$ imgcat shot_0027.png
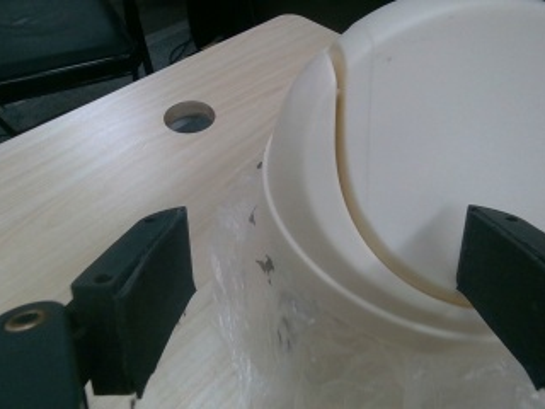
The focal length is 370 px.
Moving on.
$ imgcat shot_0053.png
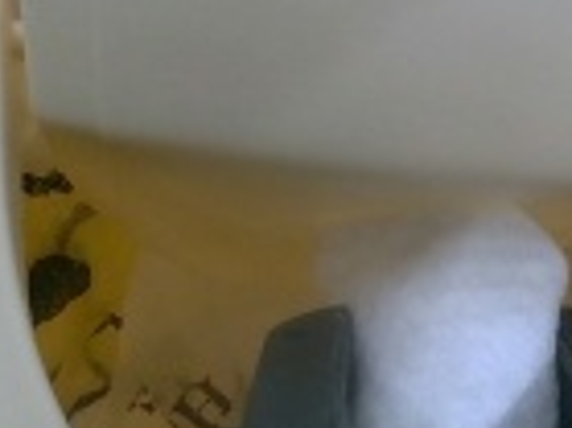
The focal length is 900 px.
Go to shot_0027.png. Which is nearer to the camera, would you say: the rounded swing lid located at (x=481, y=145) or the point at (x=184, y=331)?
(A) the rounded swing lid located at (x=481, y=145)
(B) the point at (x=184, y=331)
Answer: A
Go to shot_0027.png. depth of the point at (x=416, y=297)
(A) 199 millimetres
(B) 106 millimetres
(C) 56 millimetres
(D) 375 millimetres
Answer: B
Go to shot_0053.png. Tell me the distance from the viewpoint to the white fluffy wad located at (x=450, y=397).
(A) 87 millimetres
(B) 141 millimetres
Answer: A
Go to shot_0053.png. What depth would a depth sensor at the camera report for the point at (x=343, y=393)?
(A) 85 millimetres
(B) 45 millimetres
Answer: A
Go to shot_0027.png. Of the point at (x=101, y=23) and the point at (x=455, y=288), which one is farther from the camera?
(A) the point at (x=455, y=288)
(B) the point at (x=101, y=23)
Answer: B
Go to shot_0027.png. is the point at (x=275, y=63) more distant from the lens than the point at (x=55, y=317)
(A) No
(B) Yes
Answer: B
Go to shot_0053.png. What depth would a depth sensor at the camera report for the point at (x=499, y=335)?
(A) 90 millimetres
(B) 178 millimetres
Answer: A
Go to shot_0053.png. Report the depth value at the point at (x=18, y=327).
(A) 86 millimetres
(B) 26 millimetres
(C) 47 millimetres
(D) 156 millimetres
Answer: A
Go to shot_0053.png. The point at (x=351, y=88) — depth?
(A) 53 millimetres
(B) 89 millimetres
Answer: B
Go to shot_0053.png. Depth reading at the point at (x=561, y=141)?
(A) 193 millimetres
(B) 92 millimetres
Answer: B
